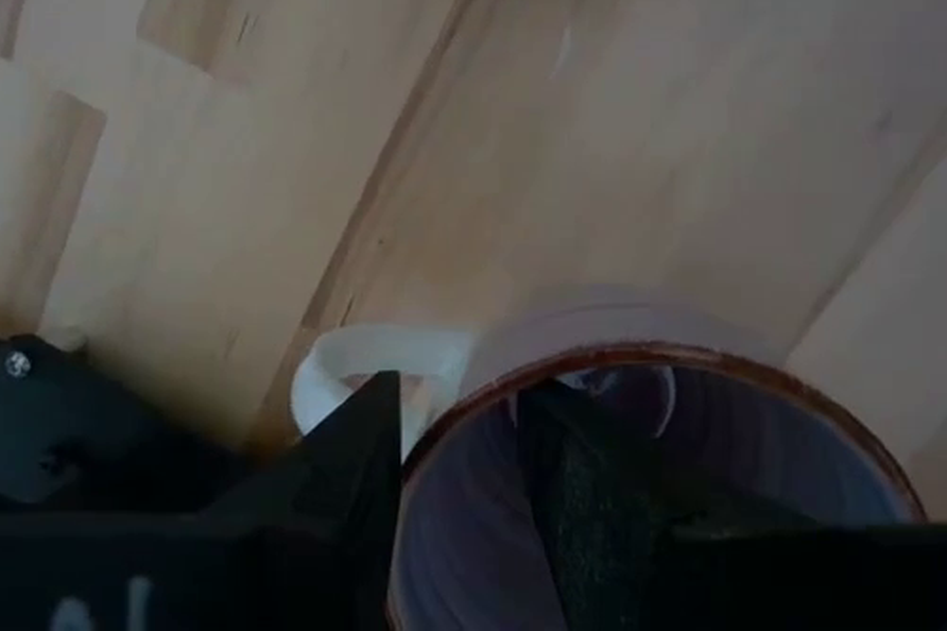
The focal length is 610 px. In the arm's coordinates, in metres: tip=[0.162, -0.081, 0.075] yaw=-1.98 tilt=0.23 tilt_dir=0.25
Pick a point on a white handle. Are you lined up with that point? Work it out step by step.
White handle: pixel (414, 344)
Where the gripper would land: (486, 307)
Error right in the picture ≈ -0.023 m
Error up in the picture ≈ -0.012 m
Picture right, in the arm's axes = (cos(yaw), sin(yaw)) = (cos(-1.98), sin(-1.98)) = (-0.398, -0.917)
Picture up, in the arm's axes = (-sin(yaw), cos(yaw)) = (0.917, -0.398)
Move = error right × picture right + error up × picture up = -0.023 × (-0.398, -0.917) + (-0.012) × (0.917, -0.398) = (-0.002, 0.026) m
New position = tip + move = (0.162, -0.081) + (-0.002, 0.026) = (0.160, -0.055) m
Distance to move = √((-0.002)² + 0.026²) = 0.026 m
Lined up (within 0.02 m)? 0.026 ≥ 0.02, so no
